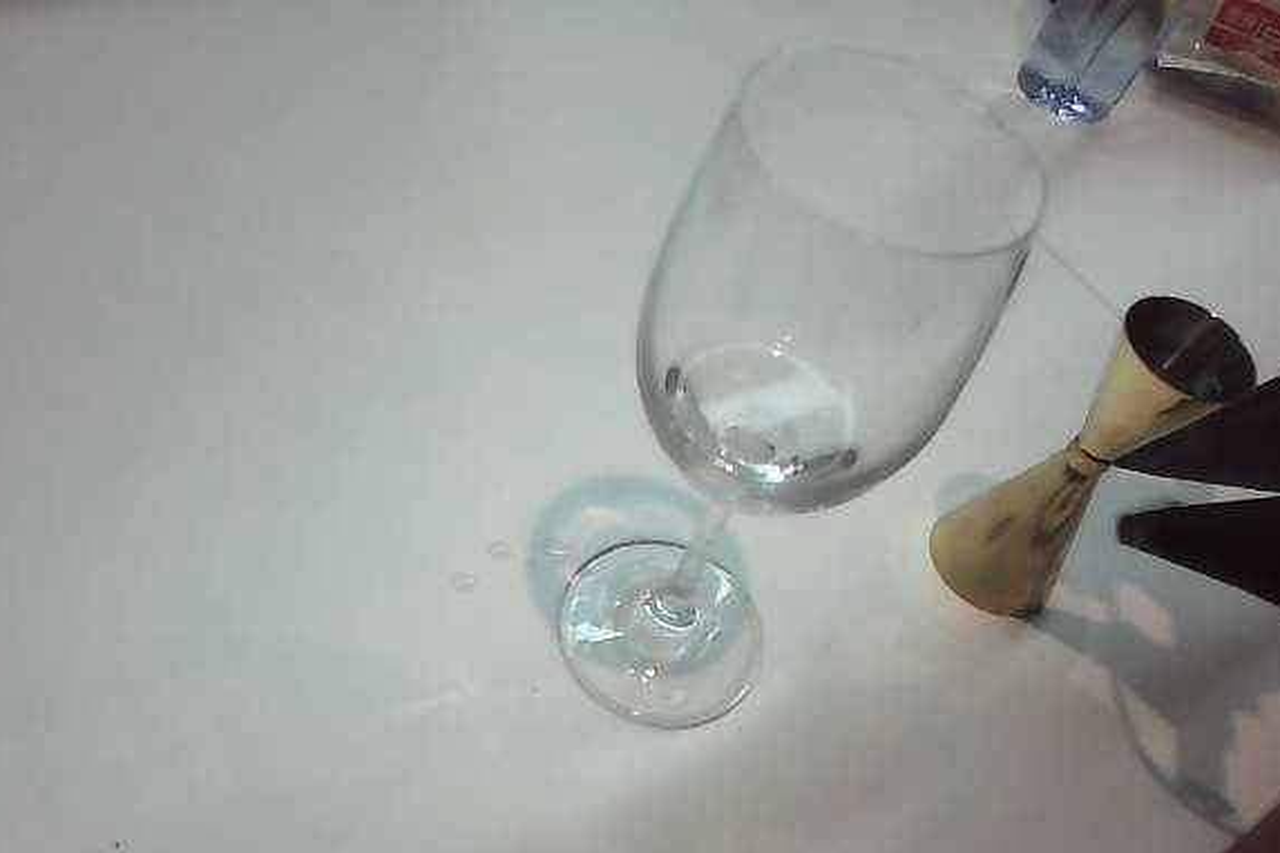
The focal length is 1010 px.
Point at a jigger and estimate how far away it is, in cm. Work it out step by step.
Location: (1180, 362)
Opposite edges: (957, 593), (1219, 318)
Span in pixels = √((1219 - 957)² + (593 - 318)²) = 380 px
Physical span ≈ 13.1 cm
Depth = focal length · physical span / span in pixels = 1010 · 13.1 / 380 = 34.8 cm
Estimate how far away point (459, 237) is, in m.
0.45
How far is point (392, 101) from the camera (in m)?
0.49
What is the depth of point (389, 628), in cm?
34.0
